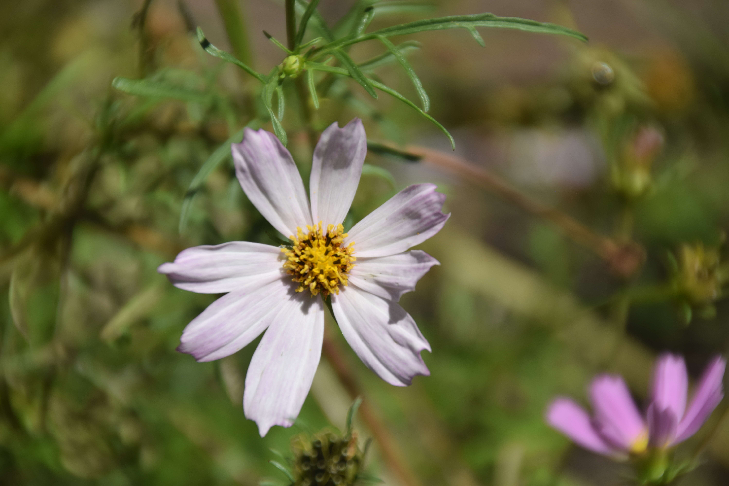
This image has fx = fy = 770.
What is the direct line distance between the spot at pixel 199,343 and the flower center disc seen at 319,259 in mm? Leave out the unit. 30
What is the direct line distance between the pale pink petal seen at 285,363 and the white cosmos flower seen at 314,272 in mm? Leave out the unit. 20
What is the direct line distance between the narrow green leaflet seen at 455,24 and the spot at pixel 10,406 in mm? Leave out the unit. 158
What is the direct line distance between the spot at pixel 253,161 and the spot at pixel 623,416 in mm? Leave out the unit. 121
the camera and the narrow green leaflet seen at 455,24 more than 300mm apart? Write 1 for yes and 0 for no. 0
